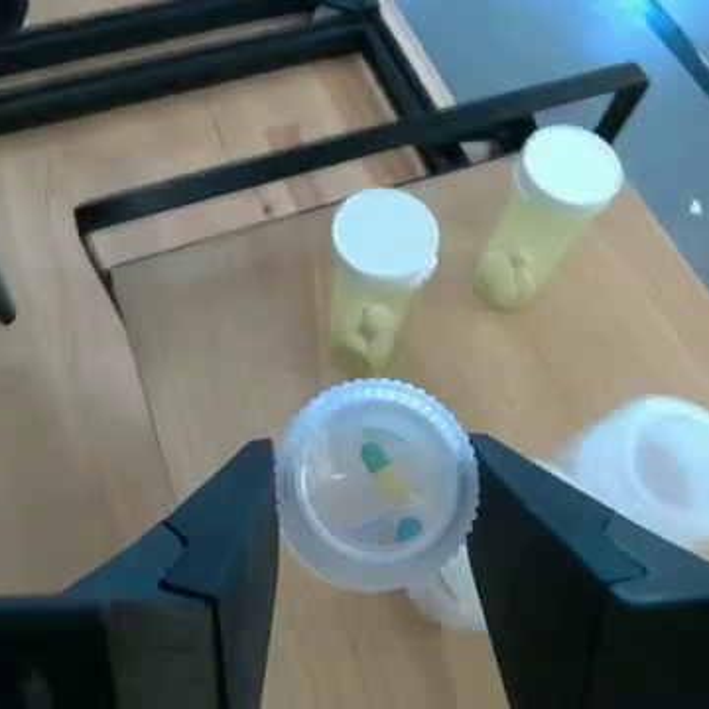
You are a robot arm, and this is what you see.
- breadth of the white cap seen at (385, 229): 2.6 cm
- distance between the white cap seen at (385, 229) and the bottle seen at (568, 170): 5.3 cm
